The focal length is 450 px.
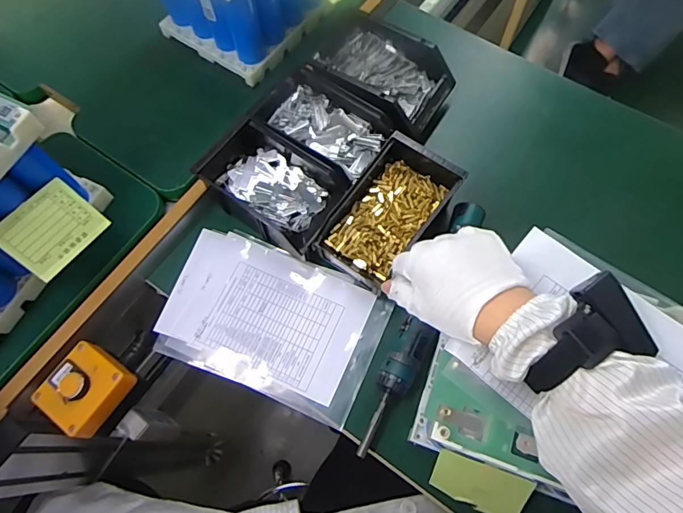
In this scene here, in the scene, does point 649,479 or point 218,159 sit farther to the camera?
point 218,159

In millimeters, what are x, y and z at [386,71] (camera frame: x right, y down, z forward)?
(63, -257, 630)

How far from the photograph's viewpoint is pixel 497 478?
1.433 ft

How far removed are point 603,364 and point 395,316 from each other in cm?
26.1

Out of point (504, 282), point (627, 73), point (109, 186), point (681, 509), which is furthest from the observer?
point (627, 73)

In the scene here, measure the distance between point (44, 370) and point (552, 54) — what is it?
64.44 inches

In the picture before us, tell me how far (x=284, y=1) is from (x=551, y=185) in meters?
0.444

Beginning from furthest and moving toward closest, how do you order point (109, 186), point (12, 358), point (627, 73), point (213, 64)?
point (627, 73)
point (213, 64)
point (109, 186)
point (12, 358)

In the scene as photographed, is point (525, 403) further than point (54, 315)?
No

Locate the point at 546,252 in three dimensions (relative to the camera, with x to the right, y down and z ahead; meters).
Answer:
(0.182, -0.003, 0.404)

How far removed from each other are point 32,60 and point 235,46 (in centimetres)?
33.8

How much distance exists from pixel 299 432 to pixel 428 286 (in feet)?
3.045

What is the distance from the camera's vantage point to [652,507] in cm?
27.9

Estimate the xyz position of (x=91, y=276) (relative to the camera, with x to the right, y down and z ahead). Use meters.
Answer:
(-0.298, 0.023, 0.539)

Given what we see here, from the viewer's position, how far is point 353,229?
55.3 cm

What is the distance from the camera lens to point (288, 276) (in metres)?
0.572

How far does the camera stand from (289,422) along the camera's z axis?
1.186 metres

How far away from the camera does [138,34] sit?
677 mm

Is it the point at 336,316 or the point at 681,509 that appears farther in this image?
the point at 336,316

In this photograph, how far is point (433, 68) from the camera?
64.3 cm

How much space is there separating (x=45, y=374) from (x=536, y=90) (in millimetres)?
757

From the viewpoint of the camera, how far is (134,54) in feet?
2.222

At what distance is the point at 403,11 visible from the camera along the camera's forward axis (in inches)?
28.76
